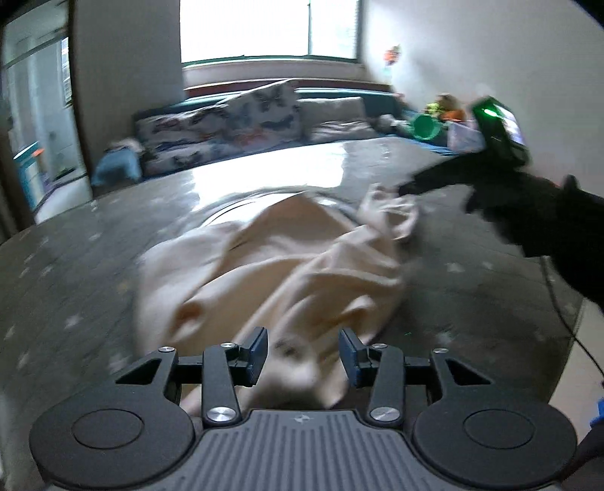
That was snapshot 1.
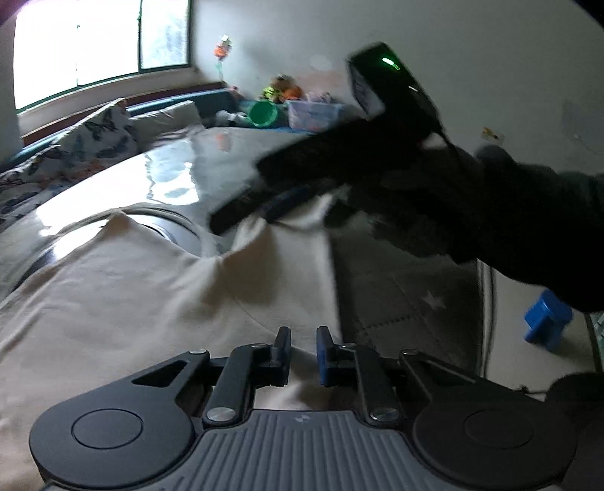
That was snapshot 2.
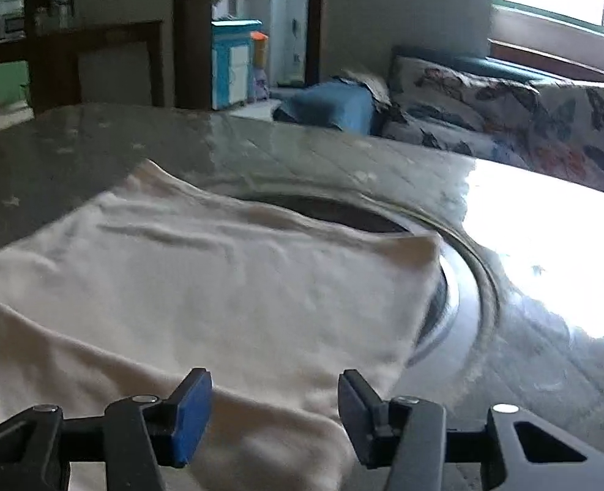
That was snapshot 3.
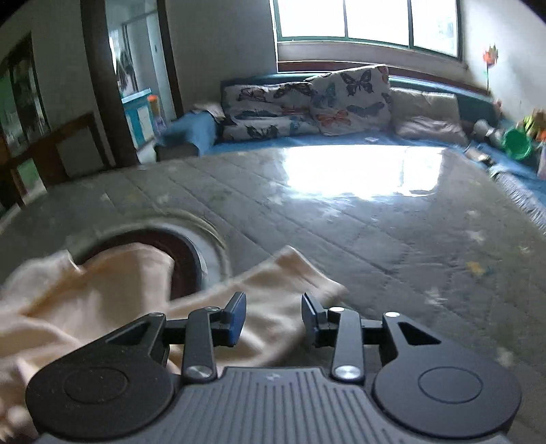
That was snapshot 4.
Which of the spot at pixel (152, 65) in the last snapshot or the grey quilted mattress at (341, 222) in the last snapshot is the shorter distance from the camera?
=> the grey quilted mattress at (341, 222) in the last snapshot
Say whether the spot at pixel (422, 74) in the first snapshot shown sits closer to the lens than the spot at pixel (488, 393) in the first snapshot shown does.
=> nope
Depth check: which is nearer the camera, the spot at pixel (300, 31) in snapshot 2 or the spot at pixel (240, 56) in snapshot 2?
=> the spot at pixel (300, 31) in snapshot 2
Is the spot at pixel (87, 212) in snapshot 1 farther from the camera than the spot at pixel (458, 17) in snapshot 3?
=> nope
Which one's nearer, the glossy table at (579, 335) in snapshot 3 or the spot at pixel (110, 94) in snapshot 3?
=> the glossy table at (579, 335) in snapshot 3
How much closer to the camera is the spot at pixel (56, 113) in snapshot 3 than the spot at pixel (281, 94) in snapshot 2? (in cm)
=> 134 centimetres
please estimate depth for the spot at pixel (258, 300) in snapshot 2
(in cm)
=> ~20 centimetres
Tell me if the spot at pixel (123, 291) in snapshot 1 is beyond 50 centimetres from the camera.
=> nope
